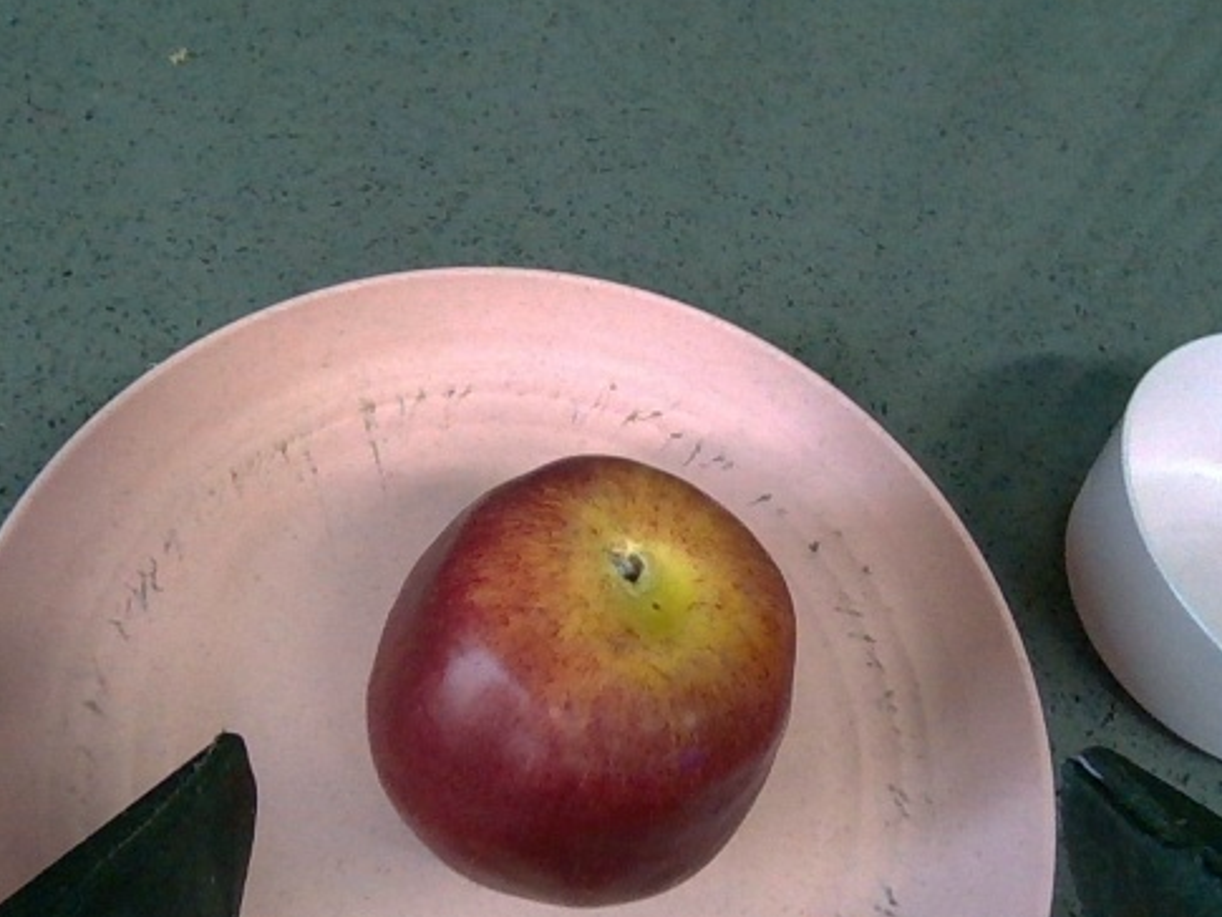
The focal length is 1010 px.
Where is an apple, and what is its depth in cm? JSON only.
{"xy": [585, 671], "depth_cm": 15.5}
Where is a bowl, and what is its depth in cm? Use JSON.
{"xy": [1218, 525], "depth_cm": 28.7}
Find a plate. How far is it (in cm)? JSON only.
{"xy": [192, 578], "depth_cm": 23.1}
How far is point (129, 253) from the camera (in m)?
0.284
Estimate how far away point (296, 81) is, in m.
0.331
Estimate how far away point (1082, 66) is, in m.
0.407
